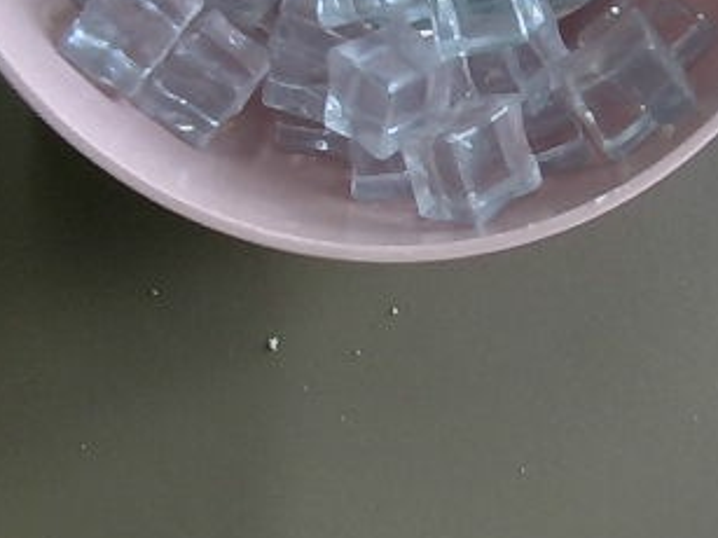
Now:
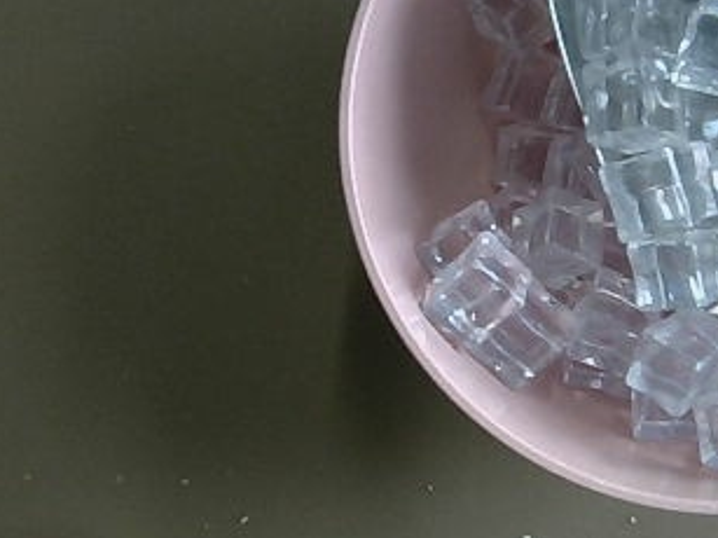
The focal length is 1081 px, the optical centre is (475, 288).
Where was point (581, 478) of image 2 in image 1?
[247, 232]
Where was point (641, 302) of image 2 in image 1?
[327, 18]
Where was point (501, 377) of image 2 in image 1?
[182, 135]
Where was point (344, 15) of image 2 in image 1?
out of view
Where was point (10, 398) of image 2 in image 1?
out of view
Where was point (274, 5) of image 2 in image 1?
out of view
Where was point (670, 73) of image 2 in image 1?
out of view
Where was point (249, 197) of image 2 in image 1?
out of view
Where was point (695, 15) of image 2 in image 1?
out of view
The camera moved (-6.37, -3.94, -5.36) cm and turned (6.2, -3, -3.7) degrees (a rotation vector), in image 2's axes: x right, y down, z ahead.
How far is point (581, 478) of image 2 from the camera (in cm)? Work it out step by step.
Match in image 1: (247, 232)
Lens distortion: small
Without the rotation = (247, 232) rotated by (-6.2, 3, 3.7) degrees = (306, 336)
Shift in x = 306 - 581 = -275 px
Pixels from centre = 306 - 475 = -169 px
Depth = (focal length * move right - pixels from centre * move ahead) / shift = (1081 * (-6.37) - (-169) * (-5.36)) / (-275) = (-6885.97 - 905.84) / (-275) = -7791.81 / (-275) = 28.3 cm
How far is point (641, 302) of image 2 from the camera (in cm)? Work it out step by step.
Match in image 1: (327, 18)
Lens distortion: small
Without the rotation = (327, 18) rotated by (-6.2, 3, 3.7) degrees = (400, 134)
Shift in x = 400 - 641 = -241 px
Pixels from centre = 400 - 475 = -75 px
Depth = (focal length * move right - pixels from centre * move ahead) / shift = (1081 * (-6.37) - (-75) * (-5.36)) / (-241) = (-6885.97 - 402) / (-241) = -7287.97 / (-241) = 30.2 cm
